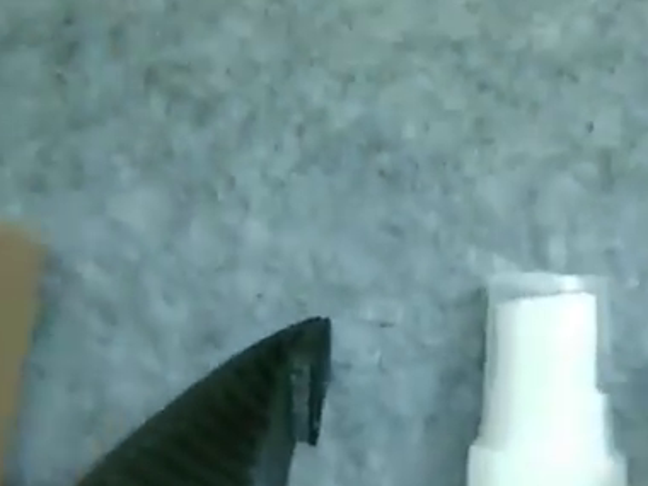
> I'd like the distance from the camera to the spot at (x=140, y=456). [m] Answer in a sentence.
The depth of the spot at (x=140, y=456) is 0.097 metres.
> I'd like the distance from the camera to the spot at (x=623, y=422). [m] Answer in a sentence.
The depth of the spot at (x=623, y=422) is 0.118 metres.
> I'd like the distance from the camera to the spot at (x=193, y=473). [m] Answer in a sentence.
The depth of the spot at (x=193, y=473) is 0.095 metres.
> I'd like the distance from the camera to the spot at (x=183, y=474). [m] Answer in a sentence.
The depth of the spot at (x=183, y=474) is 0.095 metres.
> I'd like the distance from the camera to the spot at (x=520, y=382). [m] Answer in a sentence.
The depth of the spot at (x=520, y=382) is 0.111 metres.
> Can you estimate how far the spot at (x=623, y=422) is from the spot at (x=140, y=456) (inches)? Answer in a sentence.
In the real scene, the spot at (x=140, y=456) and the spot at (x=623, y=422) are separated by 2.8 inches, point to point.
